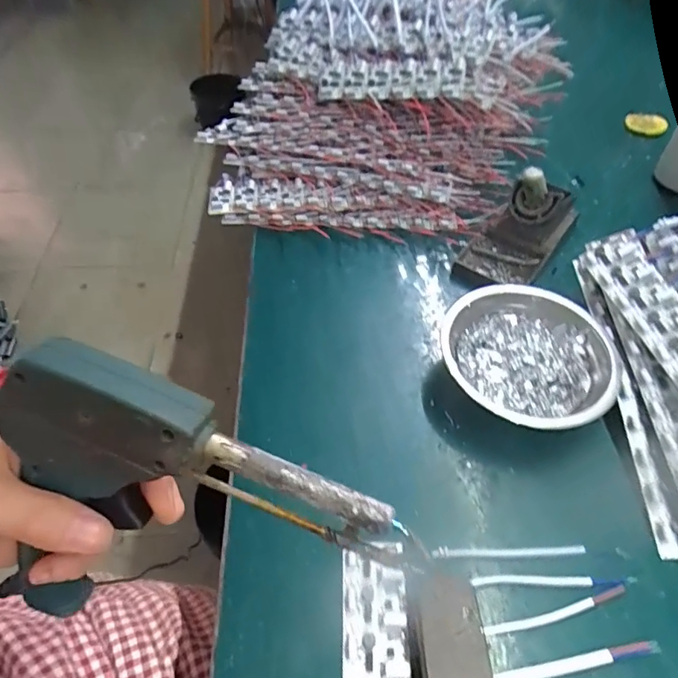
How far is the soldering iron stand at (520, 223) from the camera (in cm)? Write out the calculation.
Edge pixels: (543, 173), (460, 282)
Actual span ≈ 12.8 cm
Apparent span = √((543 − 460)² + (282 − 173)²) = 137 px
Focal length ≈ 500 px
Distance from the camera = focal length × actual span / apparent span = 500 × 12.8 / 137 = 46.7 cm
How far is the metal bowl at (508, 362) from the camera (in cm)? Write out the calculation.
Edge pixels: (442, 357), (619, 358)
Actual span ≈ 13.7 cm
Apparent span = √((619 − 442)² + (358 − 357)²) = 177 px
Distance from the camera = focal length × actual span / apparent span = 500 × 13.7 / 177 = 38.7 cm
